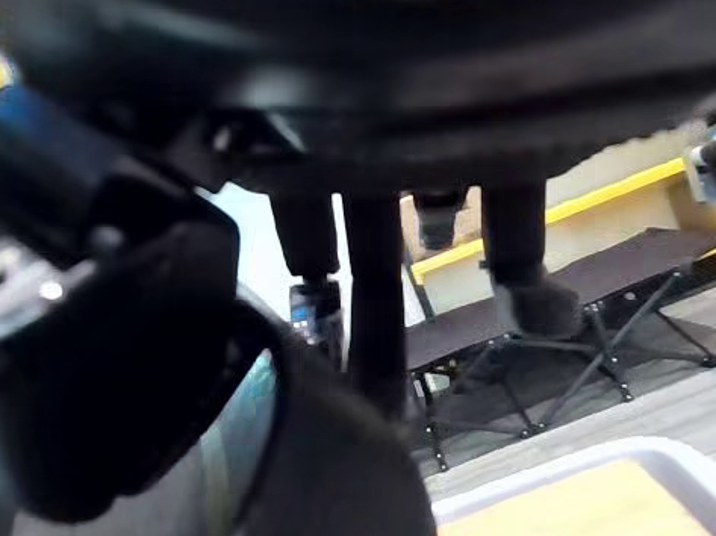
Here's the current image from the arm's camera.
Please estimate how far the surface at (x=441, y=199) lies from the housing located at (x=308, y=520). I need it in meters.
Somewhere around 0.079 m.
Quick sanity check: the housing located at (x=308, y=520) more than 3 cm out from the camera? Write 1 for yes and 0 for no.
1
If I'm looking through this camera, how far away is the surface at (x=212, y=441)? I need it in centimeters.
7.0 cm, roughly.
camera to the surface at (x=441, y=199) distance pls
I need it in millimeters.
116 mm from the camera.
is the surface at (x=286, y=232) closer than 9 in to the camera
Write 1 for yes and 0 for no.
1
